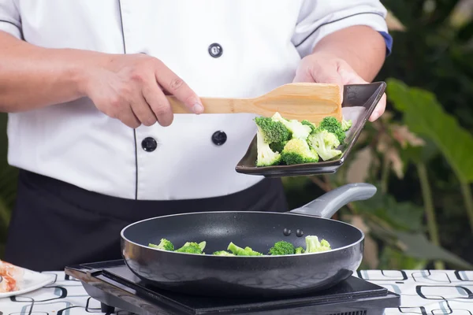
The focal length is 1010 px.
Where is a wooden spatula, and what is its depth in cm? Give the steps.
Pixel: (279, 101)
Opposite edges: (172, 106), (340, 100)
Size in the image = √((340 - 172)² + (106 - 100)²) = 168 px
Actual size ≈ 21.2 cm
Distance = focal length · actual size / size in the image = 1010 · 21.2 / 168 = 127.5 cm
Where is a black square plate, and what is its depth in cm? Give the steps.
Pixel: (350, 110)
Opposite edges: (243, 173), (385, 88)
Size in the image = √((385 - 243)² + (173 - 88)²) = 165 px
Actual size ≈ 20.5 cm
Distance = focal length · actual size / size in the image = 1010 · 20.5 / 165 = 125.5 cm
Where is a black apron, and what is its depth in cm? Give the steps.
Pixel: (101, 220)
Opposite edges: (9, 231), (283, 196)
Size in the image = √((283 - 9)² + (231 - 196)²) = 276 px
Actual size ≈ 40.0 cm
Distance = focal length · actual size / size in the image = 1010 · 40.0 / 276 = 146.4 cm
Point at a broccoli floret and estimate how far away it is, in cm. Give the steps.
Pixel: (265, 152)
Opposite edges: (257, 127), (271, 164)
Size in the image = √((271 - 257)² + (164 - 127)²) = 40 px
Actual size ≈ 4.9 cm
Distance = focal length · actual size / size in the image = 1010 · 4.9 / 40 = 123.7 cm
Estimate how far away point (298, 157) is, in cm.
118.7
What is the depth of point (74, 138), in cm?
142.5
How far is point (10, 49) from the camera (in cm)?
136.1
